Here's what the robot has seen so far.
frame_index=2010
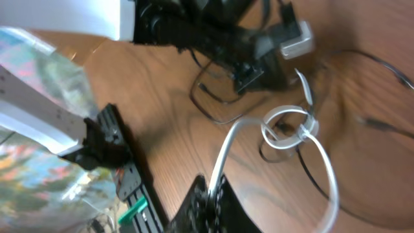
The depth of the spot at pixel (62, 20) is twenty centimetres.
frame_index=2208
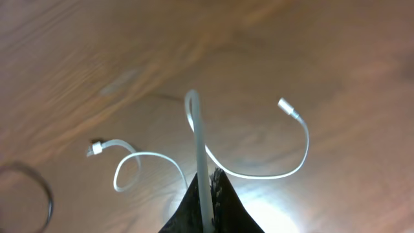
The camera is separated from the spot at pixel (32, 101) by thirty-nine centimetres.
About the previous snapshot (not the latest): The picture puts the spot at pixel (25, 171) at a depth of one hundred seven centimetres.
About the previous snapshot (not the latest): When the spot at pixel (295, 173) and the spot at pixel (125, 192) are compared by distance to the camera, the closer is the spot at pixel (295, 173).
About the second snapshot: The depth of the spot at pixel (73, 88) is thirty-eight centimetres.
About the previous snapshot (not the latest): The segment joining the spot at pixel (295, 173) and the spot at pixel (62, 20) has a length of thirty-seven centimetres.
